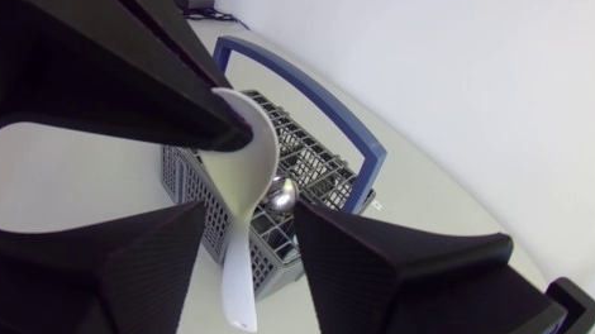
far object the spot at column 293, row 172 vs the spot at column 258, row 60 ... The spot at column 293, row 172.
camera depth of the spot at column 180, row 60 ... 7 cm.
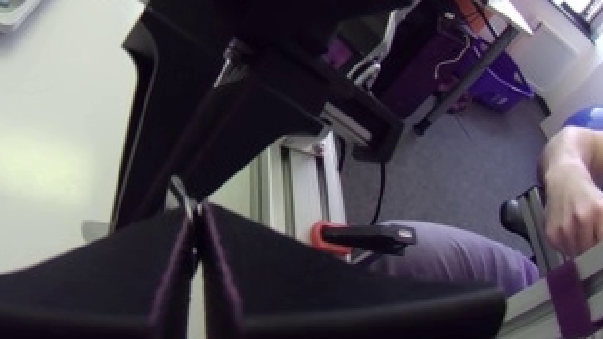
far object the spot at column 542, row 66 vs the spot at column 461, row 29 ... The spot at column 542, row 66.
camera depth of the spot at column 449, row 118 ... 238 cm.
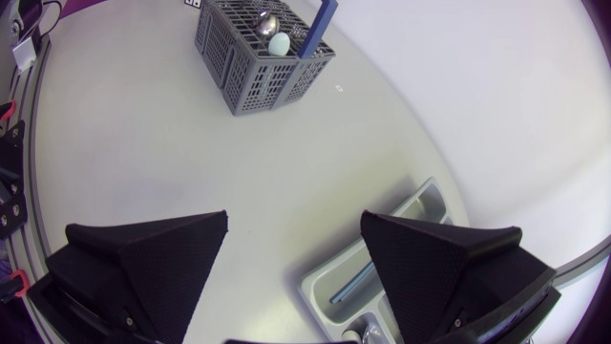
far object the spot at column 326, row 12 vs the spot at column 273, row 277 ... The spot at column 273, row 277.
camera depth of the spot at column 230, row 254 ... 23 cm.
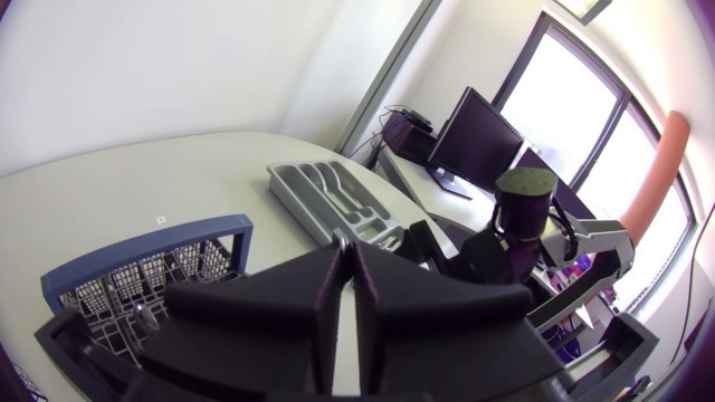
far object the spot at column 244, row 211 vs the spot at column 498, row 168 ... The spot at column 498, row 168.
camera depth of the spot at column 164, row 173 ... 46 cm.
